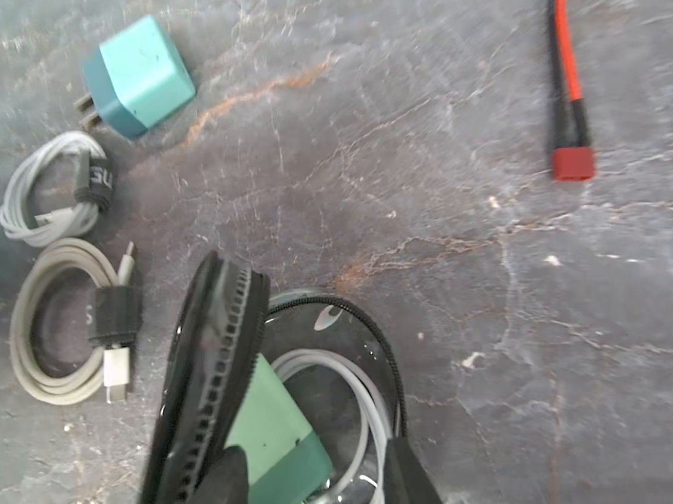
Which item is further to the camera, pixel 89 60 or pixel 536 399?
pixel 89 60

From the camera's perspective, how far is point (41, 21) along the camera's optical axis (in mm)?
257

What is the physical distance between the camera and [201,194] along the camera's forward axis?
198 mm

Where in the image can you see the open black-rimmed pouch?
(209,348)

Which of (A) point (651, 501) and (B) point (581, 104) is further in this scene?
(B) point (581, 104)

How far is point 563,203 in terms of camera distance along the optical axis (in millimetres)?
164

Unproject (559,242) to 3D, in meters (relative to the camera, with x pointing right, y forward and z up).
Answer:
(0.085, 0.161, 0.004)

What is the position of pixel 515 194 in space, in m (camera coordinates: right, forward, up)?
(0.072, 0.168, 0.022)

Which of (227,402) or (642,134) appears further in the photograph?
(642,134)

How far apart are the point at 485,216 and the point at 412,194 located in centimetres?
3.1

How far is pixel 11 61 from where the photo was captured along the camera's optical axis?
25.3 cm

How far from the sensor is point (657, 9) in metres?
0.17

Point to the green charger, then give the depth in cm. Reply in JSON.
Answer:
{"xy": [273, 415], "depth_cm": 13.4}

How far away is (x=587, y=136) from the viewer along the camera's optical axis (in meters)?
0.16

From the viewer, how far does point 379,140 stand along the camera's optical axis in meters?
0.19

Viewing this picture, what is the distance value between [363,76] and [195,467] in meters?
0.17

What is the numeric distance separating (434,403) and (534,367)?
0.04 metres

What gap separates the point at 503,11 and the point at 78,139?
22.6cm

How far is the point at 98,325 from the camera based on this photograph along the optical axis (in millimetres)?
172
